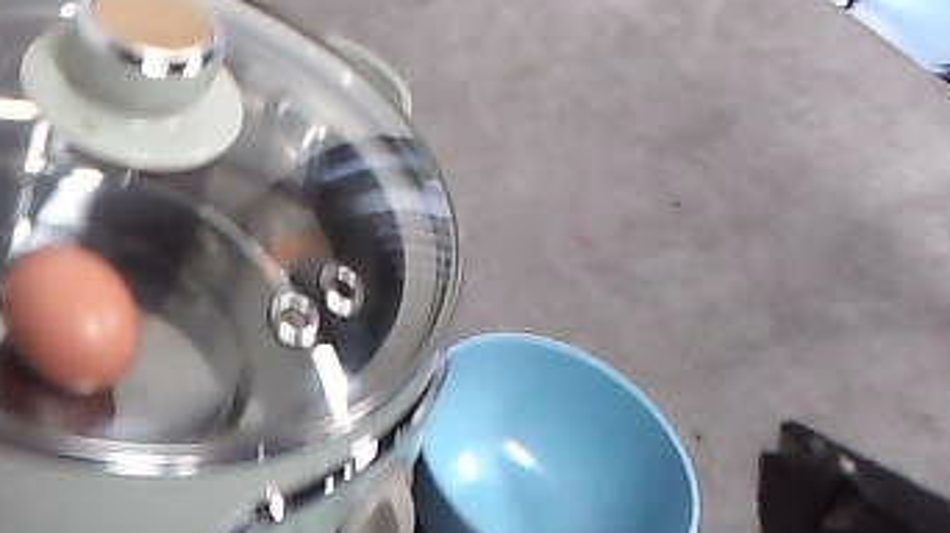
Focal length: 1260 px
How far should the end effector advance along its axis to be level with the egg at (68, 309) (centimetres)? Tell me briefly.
Close to 27.8 centimeters.
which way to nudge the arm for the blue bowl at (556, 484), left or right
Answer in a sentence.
I'm going with right.
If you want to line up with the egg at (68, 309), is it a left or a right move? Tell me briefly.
Left, judging by the image.
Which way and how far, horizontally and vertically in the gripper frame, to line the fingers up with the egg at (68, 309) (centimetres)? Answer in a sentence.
Go 9.5 centimeters left and 10.9 centimeters down.
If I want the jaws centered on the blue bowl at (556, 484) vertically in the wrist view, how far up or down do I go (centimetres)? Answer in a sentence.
Offset is 22.0 centimeters down.
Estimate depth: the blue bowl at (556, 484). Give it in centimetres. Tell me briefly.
Depth: 53.1 centimeters.
